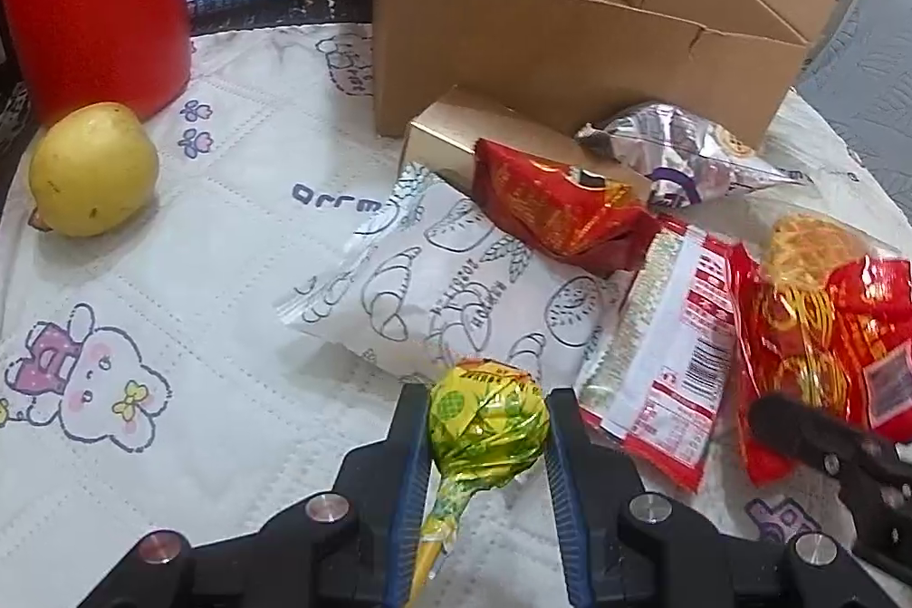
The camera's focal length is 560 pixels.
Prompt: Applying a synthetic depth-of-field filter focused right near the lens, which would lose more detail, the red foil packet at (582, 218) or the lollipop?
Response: The red foil packet.

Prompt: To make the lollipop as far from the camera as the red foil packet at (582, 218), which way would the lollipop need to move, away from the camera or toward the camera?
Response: Away from the camera.

